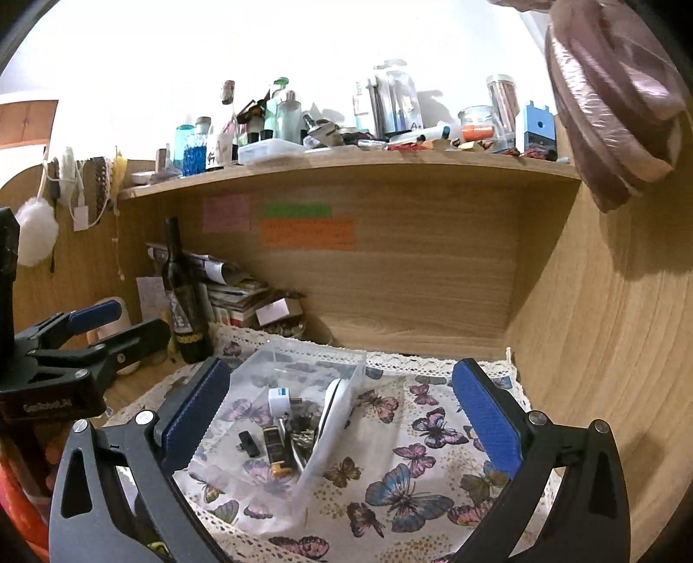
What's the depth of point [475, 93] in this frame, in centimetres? Estimated at 38.3 cm.
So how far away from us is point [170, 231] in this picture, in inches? Around 16.1 in.
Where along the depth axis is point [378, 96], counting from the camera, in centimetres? 38.2 cm, roughly.
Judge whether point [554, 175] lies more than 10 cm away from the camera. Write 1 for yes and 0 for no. 1
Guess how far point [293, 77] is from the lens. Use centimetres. Somewhere near 46.3 cm.
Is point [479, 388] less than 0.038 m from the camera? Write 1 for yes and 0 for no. 0
